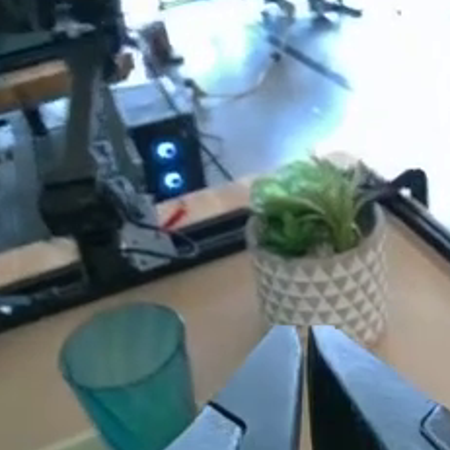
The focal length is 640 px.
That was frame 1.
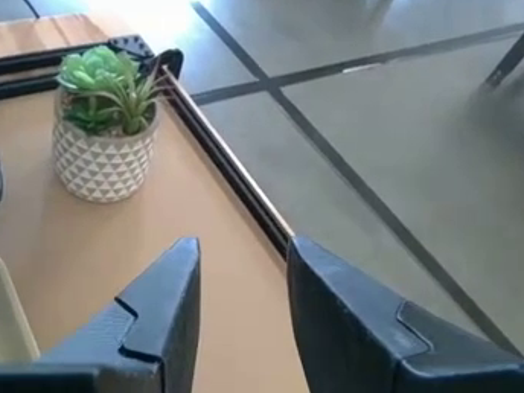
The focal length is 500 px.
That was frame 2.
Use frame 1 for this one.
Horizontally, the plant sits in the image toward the right.
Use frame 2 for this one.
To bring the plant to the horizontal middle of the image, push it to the right.
